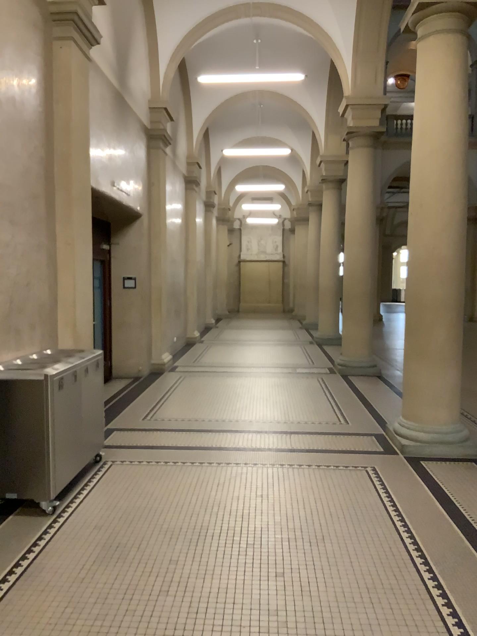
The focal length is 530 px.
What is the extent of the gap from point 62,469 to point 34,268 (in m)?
1.75

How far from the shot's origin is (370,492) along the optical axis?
405 cm

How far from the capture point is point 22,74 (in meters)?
4.32

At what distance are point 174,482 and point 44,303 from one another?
6.43ft

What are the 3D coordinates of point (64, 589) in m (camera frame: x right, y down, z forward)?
(-0.92, 1.47, 2.83)

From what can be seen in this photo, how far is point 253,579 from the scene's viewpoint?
2.93 m

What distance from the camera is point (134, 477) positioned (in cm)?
434

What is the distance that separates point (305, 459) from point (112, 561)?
2134 millimetres

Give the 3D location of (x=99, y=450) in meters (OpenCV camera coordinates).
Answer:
(-1.27, 1.28, 4.91)

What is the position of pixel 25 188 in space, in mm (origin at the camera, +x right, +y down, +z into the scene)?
(-1766, -1015, 4422)

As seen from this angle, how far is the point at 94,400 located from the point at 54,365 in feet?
3.00

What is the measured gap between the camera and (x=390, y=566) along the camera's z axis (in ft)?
9.95

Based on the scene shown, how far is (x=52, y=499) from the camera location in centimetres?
376

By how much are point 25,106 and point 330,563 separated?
409 centimetres

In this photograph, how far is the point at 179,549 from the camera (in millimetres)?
3230

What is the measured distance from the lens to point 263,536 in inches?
133

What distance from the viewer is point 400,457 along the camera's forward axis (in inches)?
189
